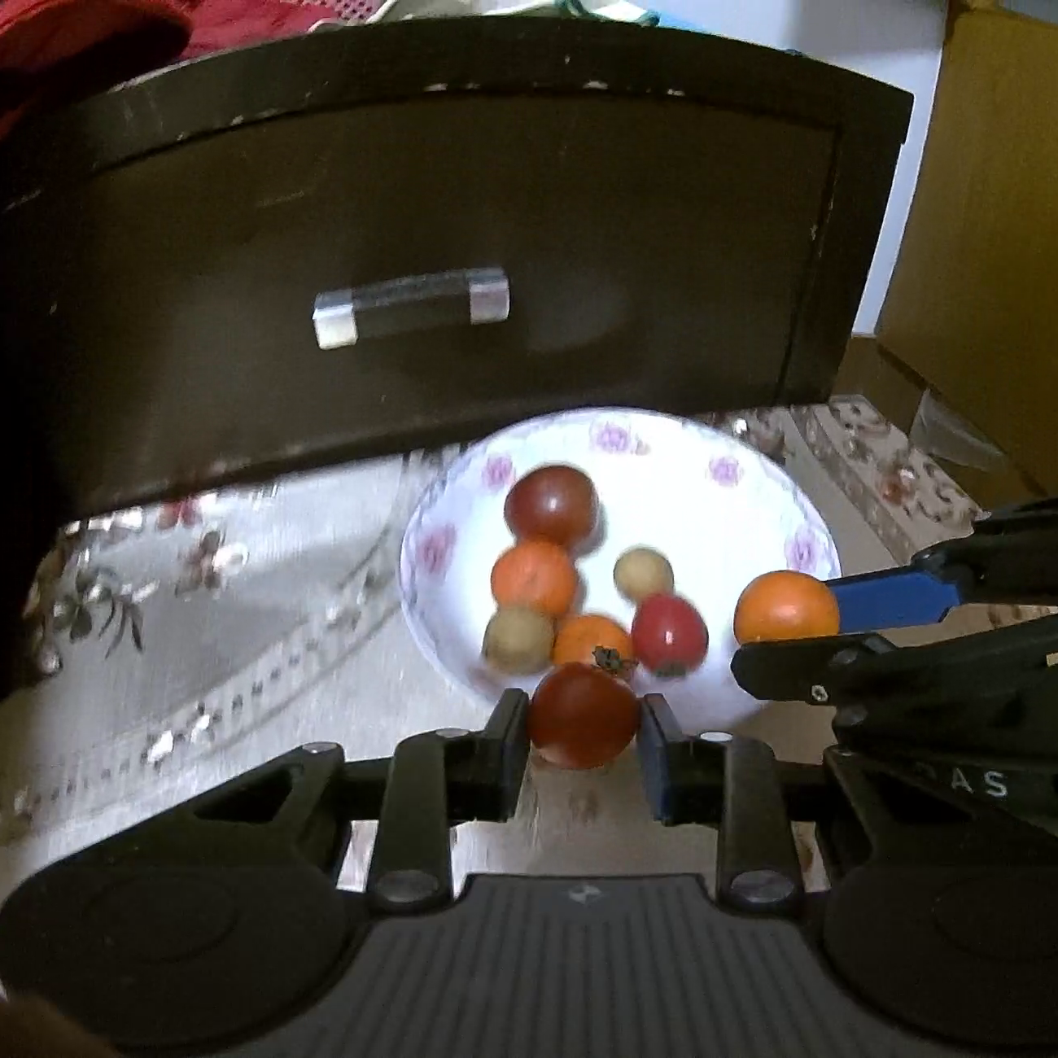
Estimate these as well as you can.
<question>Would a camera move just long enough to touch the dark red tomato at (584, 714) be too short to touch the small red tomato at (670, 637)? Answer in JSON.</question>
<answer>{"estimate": "yes"}</answer>
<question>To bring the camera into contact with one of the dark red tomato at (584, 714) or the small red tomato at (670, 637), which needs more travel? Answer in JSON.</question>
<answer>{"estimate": "the small red tomato"}</answer>
